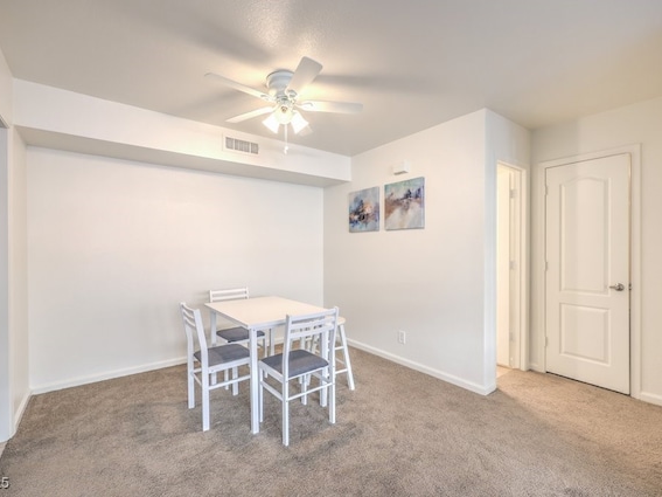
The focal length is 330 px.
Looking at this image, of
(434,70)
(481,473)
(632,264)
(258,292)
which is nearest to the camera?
(481,473)

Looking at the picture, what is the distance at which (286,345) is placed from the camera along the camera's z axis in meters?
2.09

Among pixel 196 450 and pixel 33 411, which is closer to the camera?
pixel 196 450

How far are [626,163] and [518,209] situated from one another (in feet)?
2.81

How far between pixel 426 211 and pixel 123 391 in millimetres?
3280

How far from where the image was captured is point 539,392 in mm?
2937

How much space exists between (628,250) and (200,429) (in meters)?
3.69

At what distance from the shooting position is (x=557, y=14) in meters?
1.73

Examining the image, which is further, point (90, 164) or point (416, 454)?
point (90, 164)

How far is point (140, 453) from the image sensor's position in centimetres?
196

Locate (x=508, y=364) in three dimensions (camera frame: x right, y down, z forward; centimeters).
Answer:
(187, 123, 356)

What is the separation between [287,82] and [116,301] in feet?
8.55

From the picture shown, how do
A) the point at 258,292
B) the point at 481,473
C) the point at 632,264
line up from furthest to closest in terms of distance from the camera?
1. the point at 258,292
2. the point at 632,264
3. the point at 481,473

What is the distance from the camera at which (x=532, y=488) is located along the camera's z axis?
1778 mm

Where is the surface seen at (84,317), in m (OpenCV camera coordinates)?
(-2.31, 0.64, 2.94)

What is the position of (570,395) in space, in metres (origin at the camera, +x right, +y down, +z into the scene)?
(2.03, 1.25, 2.88)

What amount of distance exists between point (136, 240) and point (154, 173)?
71cm

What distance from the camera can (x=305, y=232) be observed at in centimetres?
453

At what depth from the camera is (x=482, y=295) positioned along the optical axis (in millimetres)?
2904

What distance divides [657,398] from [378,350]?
2.34 metres

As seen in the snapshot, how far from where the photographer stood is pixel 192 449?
201cm

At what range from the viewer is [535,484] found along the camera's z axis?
180 cm

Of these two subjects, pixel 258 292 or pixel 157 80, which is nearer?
pixel 157 80
